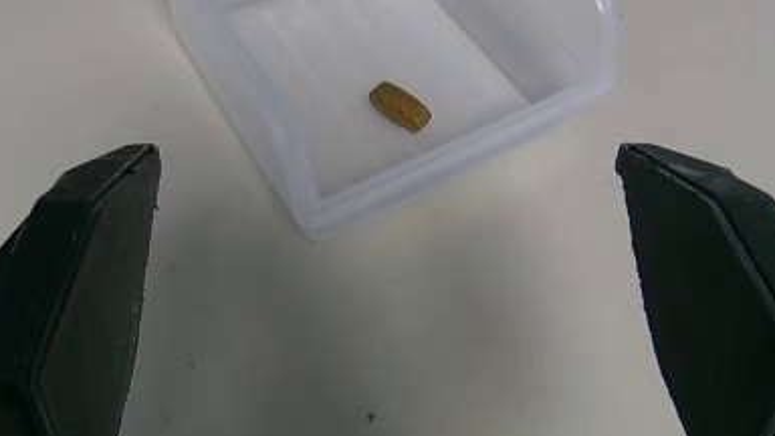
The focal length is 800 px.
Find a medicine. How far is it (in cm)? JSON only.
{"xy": [398, 105], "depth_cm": 22.5}
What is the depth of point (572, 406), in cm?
18.0
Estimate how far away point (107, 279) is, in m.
0.096
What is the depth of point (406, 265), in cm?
20.2
